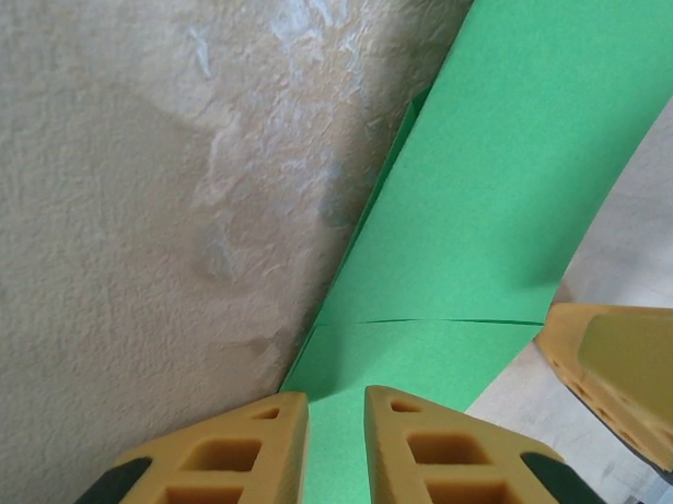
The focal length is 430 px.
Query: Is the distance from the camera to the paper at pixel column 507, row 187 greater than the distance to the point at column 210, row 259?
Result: yes
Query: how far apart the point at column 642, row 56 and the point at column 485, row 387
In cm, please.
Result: Somewhere around 11.0 centimeters.
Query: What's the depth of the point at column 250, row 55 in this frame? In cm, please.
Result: Approximately 6.3 centimeters.
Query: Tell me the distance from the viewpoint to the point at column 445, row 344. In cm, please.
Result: About 11.6 centimeters from the camera.
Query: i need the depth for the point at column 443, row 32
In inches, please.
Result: 3.3 inches or so.
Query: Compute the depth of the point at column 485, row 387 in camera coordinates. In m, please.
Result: Close to 0.139 meters.
